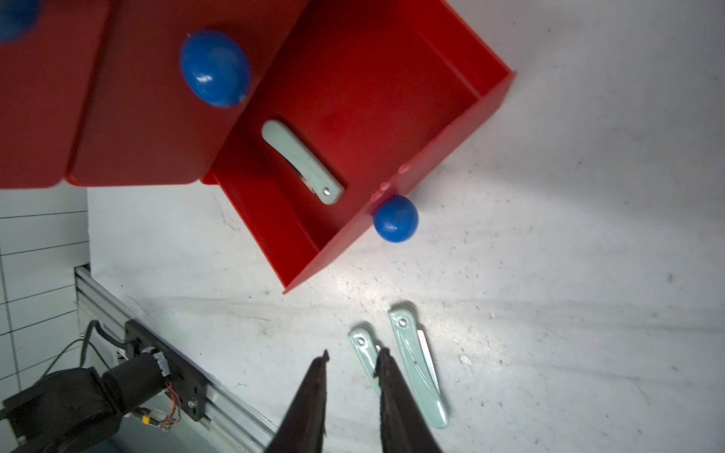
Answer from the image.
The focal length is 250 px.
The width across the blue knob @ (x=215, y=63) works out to 0.029 m.
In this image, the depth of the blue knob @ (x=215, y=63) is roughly 0.113 m.
